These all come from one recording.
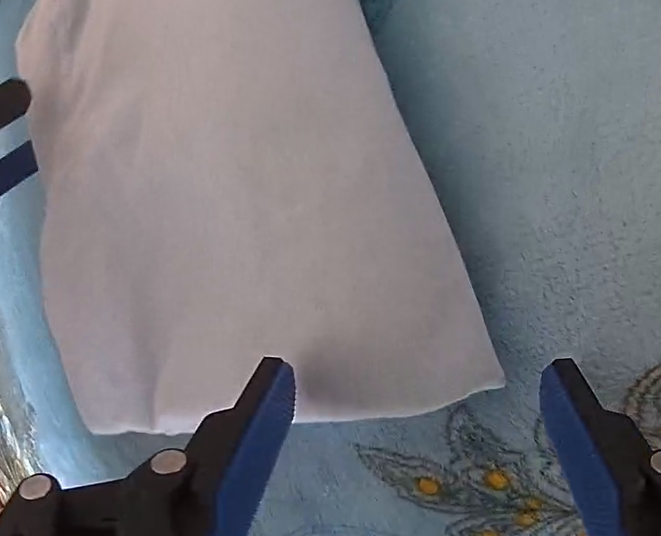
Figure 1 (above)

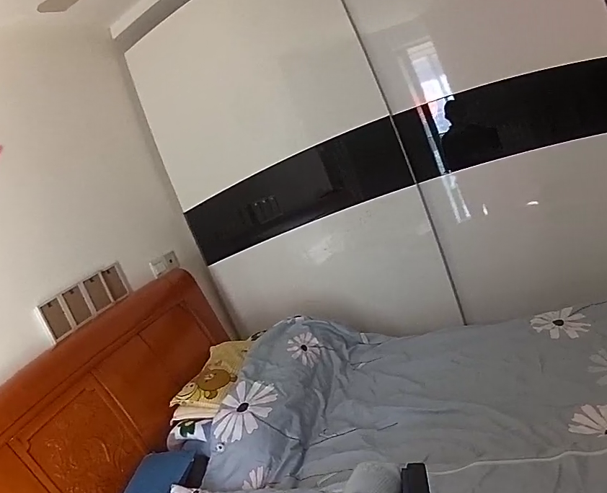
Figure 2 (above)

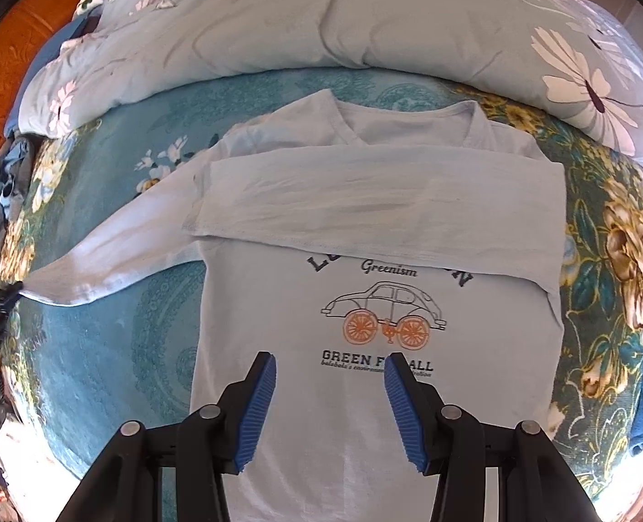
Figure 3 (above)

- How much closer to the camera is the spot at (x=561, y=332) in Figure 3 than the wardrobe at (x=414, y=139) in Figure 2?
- 141.9cm
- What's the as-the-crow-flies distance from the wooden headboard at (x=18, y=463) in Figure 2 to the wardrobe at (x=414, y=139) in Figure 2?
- 166.8cm
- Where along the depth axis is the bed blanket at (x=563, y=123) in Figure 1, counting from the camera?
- 10.6cm
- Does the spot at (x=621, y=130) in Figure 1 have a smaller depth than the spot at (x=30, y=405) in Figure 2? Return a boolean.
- True
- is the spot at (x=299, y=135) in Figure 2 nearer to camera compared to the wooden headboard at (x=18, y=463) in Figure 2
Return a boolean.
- False
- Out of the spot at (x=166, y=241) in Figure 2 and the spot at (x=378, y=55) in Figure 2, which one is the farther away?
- The spot at (x=166, y=241) in Figure 2
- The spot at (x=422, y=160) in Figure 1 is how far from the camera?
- 13.0cm
